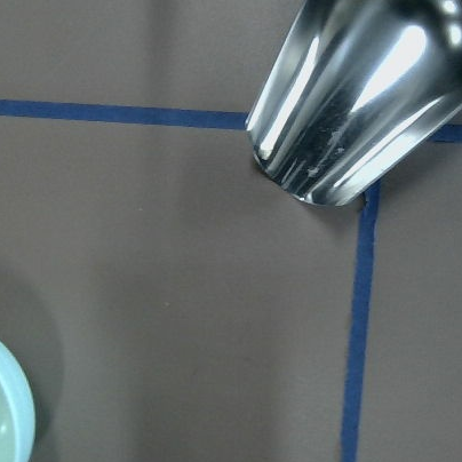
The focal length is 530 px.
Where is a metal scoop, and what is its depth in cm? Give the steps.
Position in the image: (388, 52)
Opposite edges: (290, 29), (455, 112)
Span in pixels = √((455 − 290)² + (112 − 29)²) = 185 px
True span ≈ 9.3 cm
Depth = focal length × true span / span in pixels = 530 × 9.3 / 185 = 26.6 cm
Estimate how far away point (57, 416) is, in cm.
33.0
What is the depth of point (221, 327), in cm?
31.3
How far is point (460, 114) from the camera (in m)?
0.290
